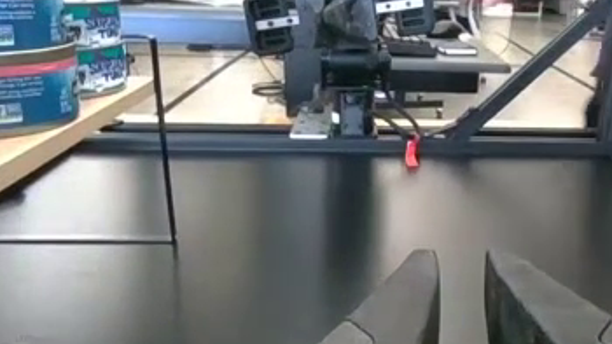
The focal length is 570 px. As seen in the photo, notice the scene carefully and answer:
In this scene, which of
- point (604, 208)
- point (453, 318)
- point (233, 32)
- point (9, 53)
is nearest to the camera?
point (9, 53)

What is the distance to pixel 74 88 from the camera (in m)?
0.358

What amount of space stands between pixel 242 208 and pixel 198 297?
174 mm

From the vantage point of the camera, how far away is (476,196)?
0.622m

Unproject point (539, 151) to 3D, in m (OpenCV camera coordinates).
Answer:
(0.328, -0.030, 0.755)

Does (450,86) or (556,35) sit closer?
(556,35)

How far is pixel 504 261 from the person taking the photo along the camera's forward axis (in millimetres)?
94

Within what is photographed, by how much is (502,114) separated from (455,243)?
0.393 meters

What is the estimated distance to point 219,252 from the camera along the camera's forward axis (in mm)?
515

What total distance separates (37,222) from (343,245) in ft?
0.975

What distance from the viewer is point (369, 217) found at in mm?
581

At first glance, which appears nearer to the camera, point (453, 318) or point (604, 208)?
point (453, 318)

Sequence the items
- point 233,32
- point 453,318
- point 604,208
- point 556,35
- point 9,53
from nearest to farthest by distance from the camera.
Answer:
1. point 9,53
2. point 453,318
3. point 604,208
4. point 556,35
5. point 233,32

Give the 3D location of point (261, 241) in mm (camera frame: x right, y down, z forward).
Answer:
(-38, 64, 535)

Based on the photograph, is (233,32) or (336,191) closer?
(336,191)

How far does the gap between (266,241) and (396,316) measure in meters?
0.465

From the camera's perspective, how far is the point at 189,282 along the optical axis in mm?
470

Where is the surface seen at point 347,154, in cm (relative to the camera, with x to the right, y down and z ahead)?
(5.8, -2.4, 77.2)

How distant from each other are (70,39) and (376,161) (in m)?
0.451

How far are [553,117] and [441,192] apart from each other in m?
0.326

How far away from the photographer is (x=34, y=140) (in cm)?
32.9

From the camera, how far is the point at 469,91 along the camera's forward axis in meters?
1.206

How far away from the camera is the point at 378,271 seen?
472 millimetres
